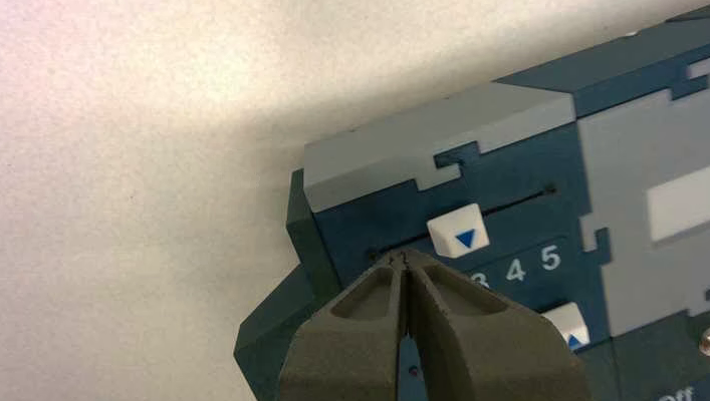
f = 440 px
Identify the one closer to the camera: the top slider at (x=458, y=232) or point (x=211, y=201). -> The top slider at (x=458, y=232)
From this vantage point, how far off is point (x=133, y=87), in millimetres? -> 214 mm
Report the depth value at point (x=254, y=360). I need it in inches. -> 6.6 in
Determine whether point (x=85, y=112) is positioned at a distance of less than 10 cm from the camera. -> No
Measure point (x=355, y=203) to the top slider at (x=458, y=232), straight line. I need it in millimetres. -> 37 mm
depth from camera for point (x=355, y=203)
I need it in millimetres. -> 151 mm
